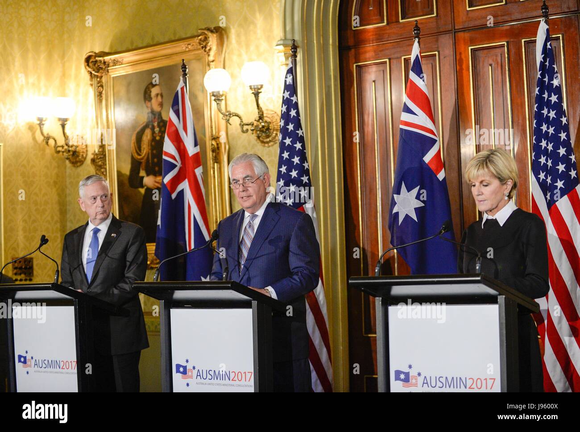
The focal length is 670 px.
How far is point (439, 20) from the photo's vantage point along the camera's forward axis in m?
5.32

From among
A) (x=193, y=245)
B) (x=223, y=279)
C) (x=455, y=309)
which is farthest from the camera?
(x=193, y=245)

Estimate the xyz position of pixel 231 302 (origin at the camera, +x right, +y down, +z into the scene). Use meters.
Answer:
(-0.27, 0.40, 3.10)

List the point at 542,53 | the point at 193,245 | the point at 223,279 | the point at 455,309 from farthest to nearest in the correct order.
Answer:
the point at 193,245 → the point at 542,53 → the point at 223,279 → the point at 455,309

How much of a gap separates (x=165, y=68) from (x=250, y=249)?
3.41 m

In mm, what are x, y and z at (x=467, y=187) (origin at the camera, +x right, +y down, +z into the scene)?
(1362, -215, 5164)

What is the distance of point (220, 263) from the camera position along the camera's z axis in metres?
3.62

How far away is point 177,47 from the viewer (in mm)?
6262

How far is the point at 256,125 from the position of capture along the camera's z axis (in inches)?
226

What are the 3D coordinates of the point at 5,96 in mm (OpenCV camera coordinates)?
(-2764, -1164, 6539)

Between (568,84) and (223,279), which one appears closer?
(223,279)

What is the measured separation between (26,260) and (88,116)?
5.13ft

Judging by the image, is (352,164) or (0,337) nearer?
(0,337)

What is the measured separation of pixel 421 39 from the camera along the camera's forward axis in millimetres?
5410

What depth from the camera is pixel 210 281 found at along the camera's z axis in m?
2.99

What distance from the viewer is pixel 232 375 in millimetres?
3041

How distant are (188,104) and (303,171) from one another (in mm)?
1261

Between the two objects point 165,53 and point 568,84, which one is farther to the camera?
point 165,53

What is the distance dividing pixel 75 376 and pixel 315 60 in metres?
3.22

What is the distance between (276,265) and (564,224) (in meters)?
2.07

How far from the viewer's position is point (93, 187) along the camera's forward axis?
14.1 feet

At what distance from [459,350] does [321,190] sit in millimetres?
2985

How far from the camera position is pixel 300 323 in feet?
11.1
